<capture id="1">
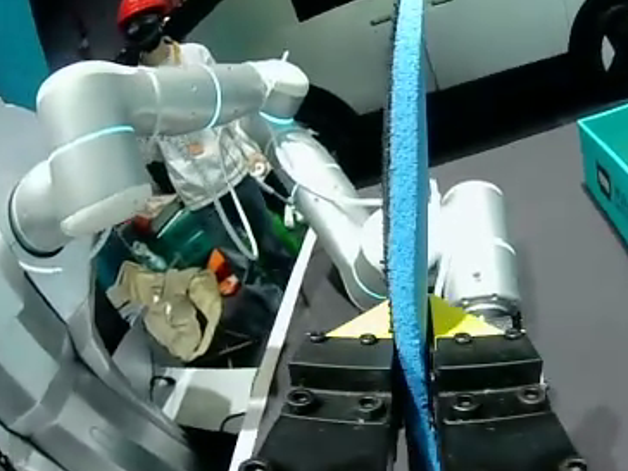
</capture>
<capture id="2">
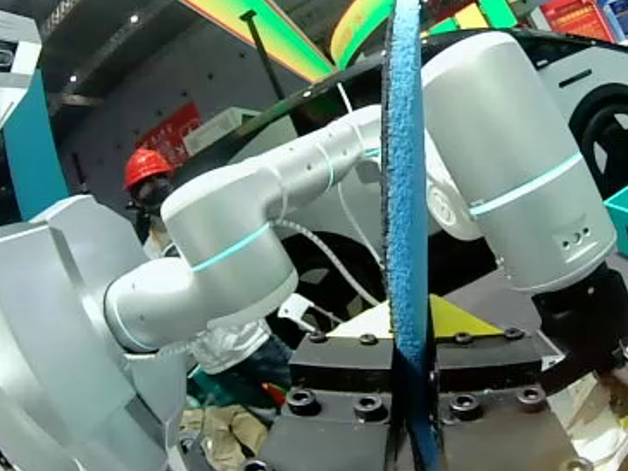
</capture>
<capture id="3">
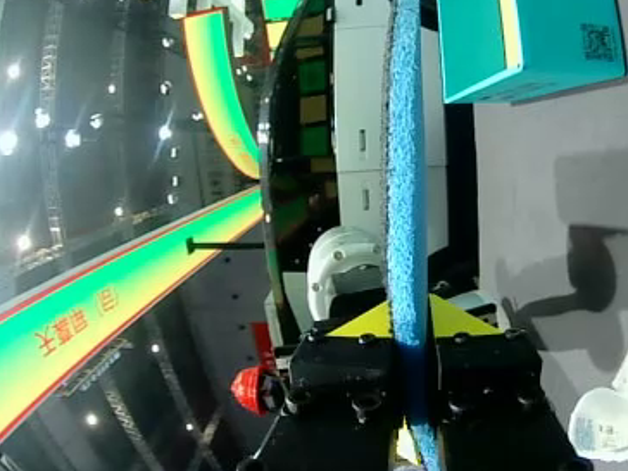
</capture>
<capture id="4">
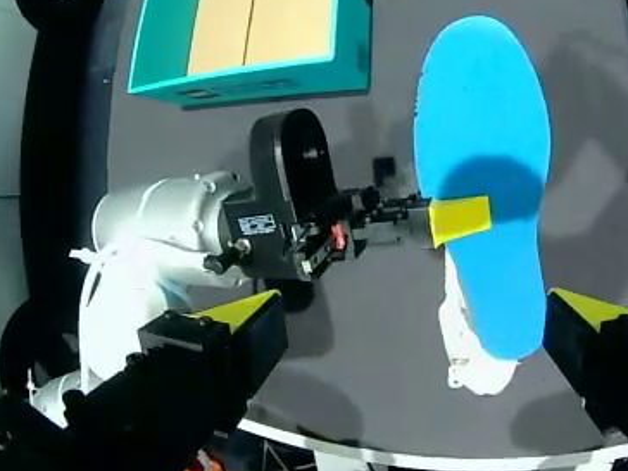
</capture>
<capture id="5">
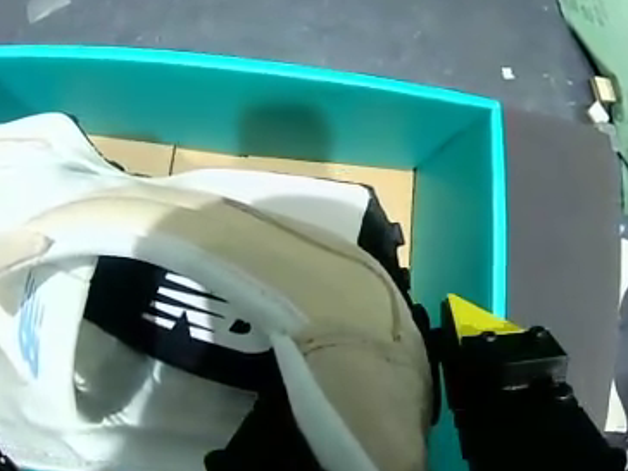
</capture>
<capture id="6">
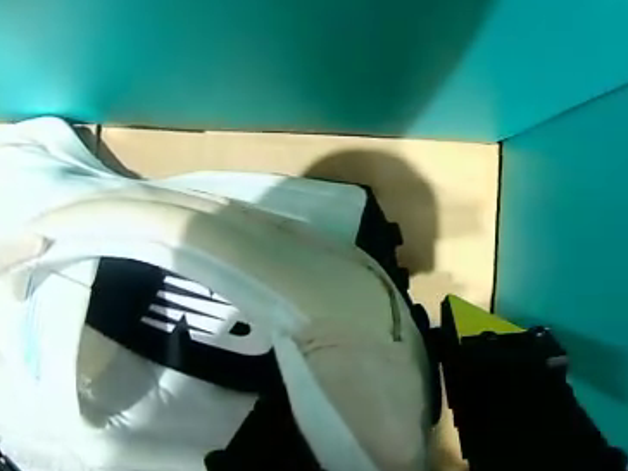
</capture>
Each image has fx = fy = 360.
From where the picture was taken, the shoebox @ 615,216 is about 0.08 m away.
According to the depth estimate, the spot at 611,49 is 0.05 m from the camera.
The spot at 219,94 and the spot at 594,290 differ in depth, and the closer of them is the spot at 594,290.
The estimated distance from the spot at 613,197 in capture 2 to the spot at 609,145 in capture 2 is 2.31 m.
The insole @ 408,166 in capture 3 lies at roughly 0.08 m from the camera.
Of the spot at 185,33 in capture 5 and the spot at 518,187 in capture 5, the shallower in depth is the spot at 518,187 in capture 5.
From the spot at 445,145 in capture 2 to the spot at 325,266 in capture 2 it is 2.65 m.
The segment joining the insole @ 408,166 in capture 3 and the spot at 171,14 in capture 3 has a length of 7.83 m.
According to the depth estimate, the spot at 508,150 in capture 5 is 0.33 m from the camera.
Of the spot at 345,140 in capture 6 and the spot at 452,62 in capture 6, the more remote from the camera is the spot at 345,140 in capture 6.
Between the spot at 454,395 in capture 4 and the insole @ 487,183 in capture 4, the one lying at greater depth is the spot at 454,395 in capture 4.
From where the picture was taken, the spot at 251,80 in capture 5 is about 0.18 m away.
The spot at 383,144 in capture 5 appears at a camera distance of 0.25 m.
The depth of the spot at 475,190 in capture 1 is 0.46 m.
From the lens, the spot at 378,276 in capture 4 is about 0.52 m away.
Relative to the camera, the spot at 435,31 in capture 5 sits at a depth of 1.14 m.
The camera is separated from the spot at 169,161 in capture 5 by 0.30 m.
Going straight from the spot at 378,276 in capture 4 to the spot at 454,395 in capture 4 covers 0.23 m.
